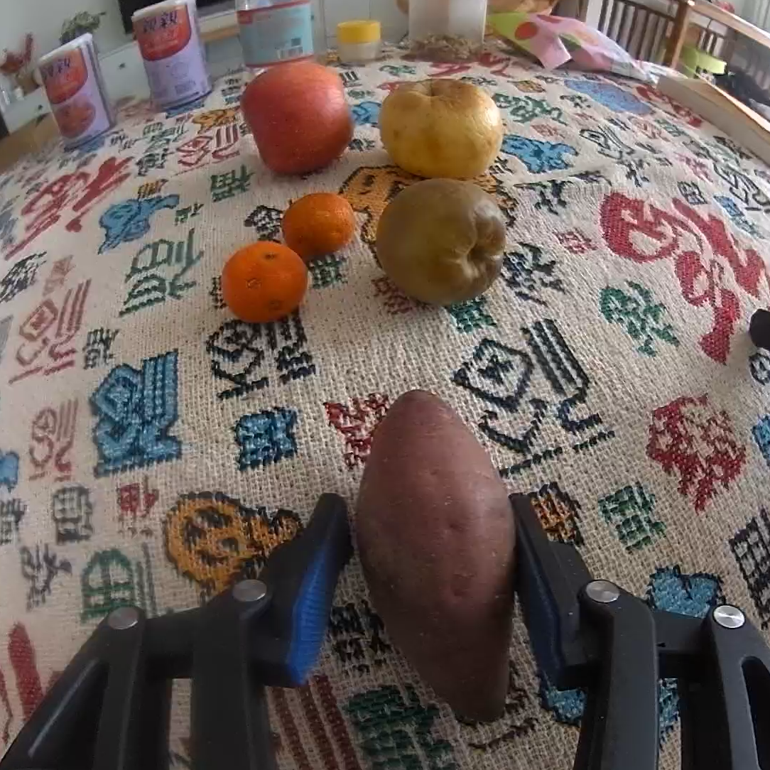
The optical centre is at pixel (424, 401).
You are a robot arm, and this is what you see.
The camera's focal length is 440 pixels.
What translation vector, in centimeters, points from the camera to the purple sweet potato? Axes: x right, y down, z forward. [0.2, 2.4, 9.3]
